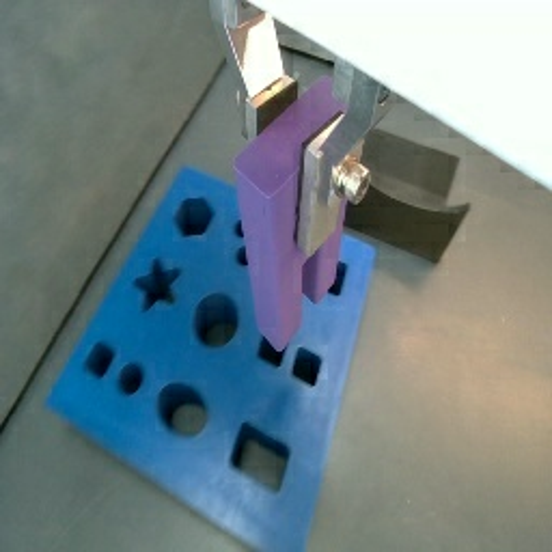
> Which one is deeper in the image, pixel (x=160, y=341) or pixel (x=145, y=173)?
Pixel (x=145, y=173)
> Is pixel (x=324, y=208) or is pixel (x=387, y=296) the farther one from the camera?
Pixel (x=387, y=296)
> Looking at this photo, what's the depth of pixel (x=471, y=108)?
7 cm
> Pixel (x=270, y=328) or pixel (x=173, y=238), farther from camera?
Pixel (x=173, y=238)
